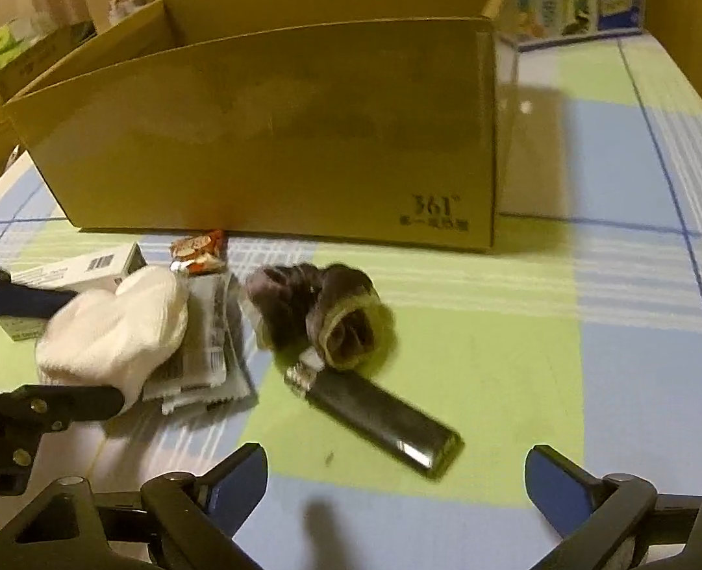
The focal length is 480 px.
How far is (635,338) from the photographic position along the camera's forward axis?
20.7 centimetres

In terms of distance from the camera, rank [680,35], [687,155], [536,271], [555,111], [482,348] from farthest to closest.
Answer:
[680,35], [555,111], [687,155], [536,271], [482,348]

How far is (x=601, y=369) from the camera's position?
0.20 m

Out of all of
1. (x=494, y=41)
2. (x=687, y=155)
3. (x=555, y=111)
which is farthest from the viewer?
(x=555, y=111)

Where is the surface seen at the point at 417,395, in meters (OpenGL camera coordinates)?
(0.029, -0.049, -0.210)

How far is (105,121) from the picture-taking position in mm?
265

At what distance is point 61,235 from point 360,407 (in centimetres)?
32.7

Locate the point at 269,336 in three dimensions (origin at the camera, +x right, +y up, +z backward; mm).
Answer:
(-37, -23, -214)

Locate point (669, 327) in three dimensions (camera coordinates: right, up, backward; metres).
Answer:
(0.160, -0.018, -0.207)

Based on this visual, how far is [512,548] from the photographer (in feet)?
0.51

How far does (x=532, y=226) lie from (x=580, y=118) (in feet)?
0.50

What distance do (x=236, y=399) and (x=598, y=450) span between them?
0.17 metres

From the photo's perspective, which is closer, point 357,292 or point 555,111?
point 357,292

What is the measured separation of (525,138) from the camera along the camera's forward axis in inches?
13.34

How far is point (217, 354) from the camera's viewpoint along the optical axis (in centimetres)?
21.9

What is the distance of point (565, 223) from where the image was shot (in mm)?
270

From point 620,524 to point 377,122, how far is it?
0.20 m

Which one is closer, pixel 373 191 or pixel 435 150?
pixel 435 150

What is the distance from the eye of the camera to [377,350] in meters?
0.23

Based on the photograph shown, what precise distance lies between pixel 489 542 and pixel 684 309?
0.16 meters

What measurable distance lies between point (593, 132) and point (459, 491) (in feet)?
0.98

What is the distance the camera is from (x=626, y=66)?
1.377 ft
